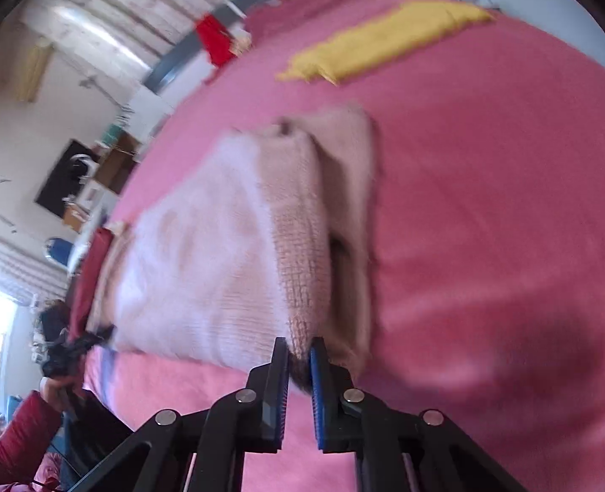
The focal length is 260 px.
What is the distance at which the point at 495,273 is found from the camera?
0.379 feet

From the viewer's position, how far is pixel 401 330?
13.2 centimetres

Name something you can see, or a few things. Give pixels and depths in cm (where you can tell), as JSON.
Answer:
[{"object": "red sleeve", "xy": [12, 441]}, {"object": "bed", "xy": [514, 234], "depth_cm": 11.7}]

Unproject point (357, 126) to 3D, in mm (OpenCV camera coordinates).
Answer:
(51, -114, 225)

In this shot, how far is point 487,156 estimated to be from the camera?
0.475 ft

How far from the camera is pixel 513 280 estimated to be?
108mm

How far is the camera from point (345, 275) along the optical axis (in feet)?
0.562

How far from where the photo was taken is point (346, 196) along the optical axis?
7.80 inches

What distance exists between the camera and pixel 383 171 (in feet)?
0.624

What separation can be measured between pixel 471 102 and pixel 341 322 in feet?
0.728

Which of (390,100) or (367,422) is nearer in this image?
(367,422)

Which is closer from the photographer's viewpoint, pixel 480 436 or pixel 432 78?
pixel 480 436

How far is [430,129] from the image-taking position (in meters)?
0.184

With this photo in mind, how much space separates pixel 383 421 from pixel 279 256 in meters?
0.110

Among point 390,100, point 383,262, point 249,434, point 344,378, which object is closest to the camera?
point 249,434

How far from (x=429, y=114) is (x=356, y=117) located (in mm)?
72

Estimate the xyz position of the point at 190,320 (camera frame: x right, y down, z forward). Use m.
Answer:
(-0.100, 0.064, 0.208)

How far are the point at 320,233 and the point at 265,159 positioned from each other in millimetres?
99
